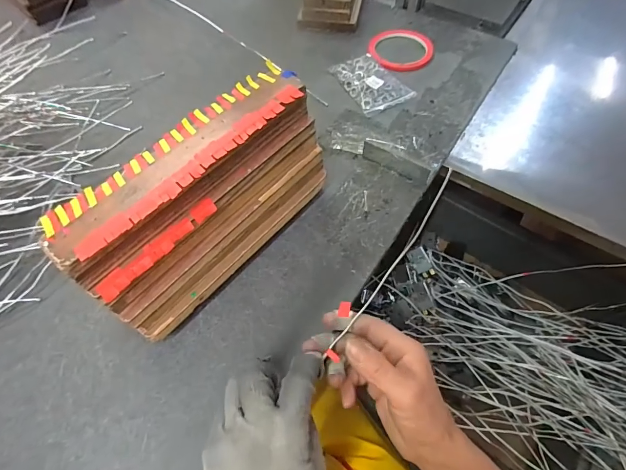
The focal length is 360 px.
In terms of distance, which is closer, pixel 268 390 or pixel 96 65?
pixel 268 390

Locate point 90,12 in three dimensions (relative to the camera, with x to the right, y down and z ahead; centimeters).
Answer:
(-37.7, -37.5, 61.2)

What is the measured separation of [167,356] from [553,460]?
0.52 metres

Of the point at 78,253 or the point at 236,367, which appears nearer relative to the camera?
the point at 78,253

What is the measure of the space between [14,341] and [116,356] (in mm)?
109

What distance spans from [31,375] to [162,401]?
0.426ft

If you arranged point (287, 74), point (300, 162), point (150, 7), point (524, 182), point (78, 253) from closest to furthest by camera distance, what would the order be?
point (78, 253) → point (287, 74) → point (300, 162) → point (150, 7) → point (524, 182)

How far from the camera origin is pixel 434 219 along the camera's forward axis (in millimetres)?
833

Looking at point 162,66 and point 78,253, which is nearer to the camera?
point 78,253

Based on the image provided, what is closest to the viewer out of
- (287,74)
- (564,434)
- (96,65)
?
(287,74)

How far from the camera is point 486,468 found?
27.5cm

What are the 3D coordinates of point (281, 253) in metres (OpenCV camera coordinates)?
(-0.034, 0.020, 0.394)

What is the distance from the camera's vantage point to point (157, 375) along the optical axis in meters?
0.34

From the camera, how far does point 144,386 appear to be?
33.2cm

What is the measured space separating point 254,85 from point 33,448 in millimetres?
369

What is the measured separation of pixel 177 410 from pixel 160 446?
0.03 meters

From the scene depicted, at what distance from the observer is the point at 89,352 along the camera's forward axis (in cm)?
34.9

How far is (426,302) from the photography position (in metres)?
0.57

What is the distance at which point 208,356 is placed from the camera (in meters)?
0.34

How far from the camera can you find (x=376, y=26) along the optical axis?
1.936ft

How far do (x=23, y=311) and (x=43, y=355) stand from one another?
0.06 meters

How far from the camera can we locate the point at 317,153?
1.245 feet

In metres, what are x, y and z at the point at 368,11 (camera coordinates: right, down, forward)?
(0.094, -0.376, 0.610)
